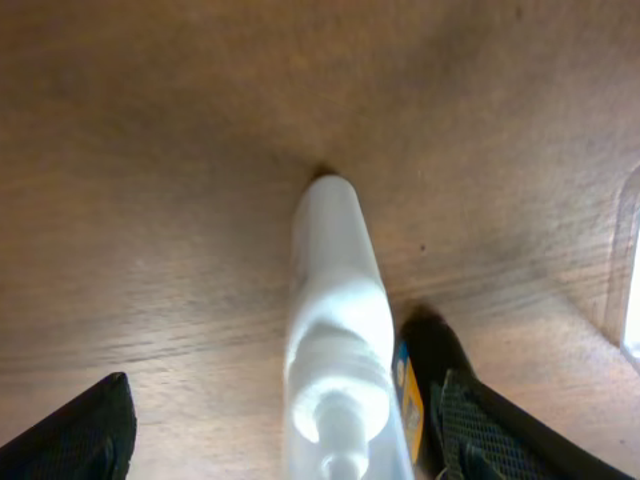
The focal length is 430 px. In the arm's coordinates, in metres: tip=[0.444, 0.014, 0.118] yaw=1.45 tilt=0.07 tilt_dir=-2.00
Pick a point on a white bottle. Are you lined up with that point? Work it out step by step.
White bottle: pixel (344, 446)
Going straight down, the gripper lands at: (294, 313)
Gap right in the image ≈ 0.014 m
Gap up in the image ≈ -0.013 m
Image right, in the arm's axes = (cos(yaw), sin(yaw)) = (cos(1.45), sin(1.45)) = (0.121, 0.993)
Image up, in the arm's axes = (-sin(yaw), cos(yaw)) = (-0.993, 0.121)
Move = gap right × image right + gap up × image up = 0.014 × (0.121, 0.993) + (-0.013) × (-0.993, 0.121) = (0.015, 0.012) m
Target = tip + move = (0.444, 0.014) + (0.015, 0.012) = (0.459, 0.026) m
Length of the move = √(0.015² + 0.012²) = 0.019 m
Lined up (within 0.02 m)? 0.019 < 0.02, so yes
